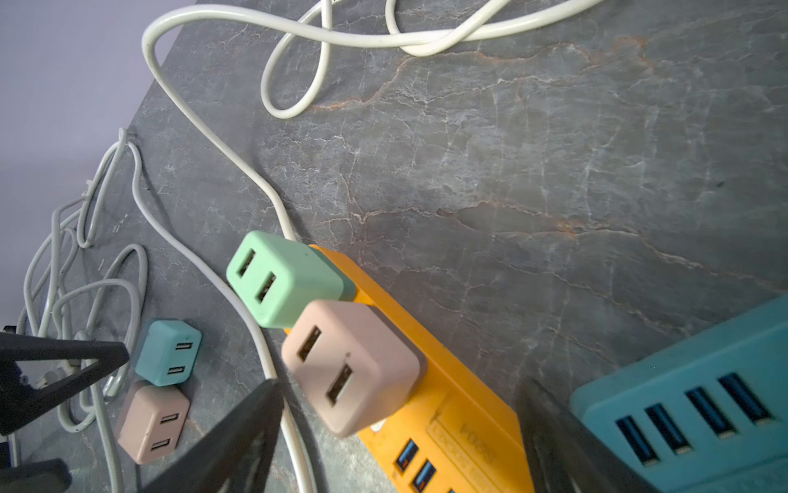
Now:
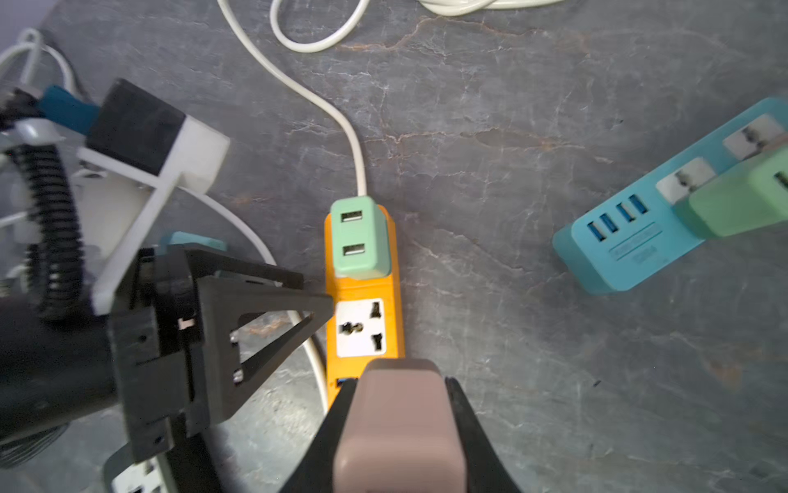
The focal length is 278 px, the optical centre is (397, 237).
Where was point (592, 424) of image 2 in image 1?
out of view
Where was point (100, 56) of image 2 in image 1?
[156, 142]
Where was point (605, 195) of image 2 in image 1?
[683, 331]
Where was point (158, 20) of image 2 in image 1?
[192, 104]
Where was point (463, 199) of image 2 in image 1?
[433, 310]
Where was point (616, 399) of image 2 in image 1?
out of view
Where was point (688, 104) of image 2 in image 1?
out of view
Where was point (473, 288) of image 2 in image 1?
hidden
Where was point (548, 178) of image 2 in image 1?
[566, 288]
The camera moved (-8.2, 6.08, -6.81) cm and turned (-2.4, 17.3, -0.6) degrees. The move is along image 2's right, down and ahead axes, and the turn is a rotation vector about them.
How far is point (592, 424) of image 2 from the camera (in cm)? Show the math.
In image 1: out of view, so can't triangulate
Depth ≈ 18.2 cm
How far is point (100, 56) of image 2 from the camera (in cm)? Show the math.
In image 1: (156, 142)
Lens distortion: small, but non-square pixels can throw off triangulation
Depth ≈ 33.7 cm
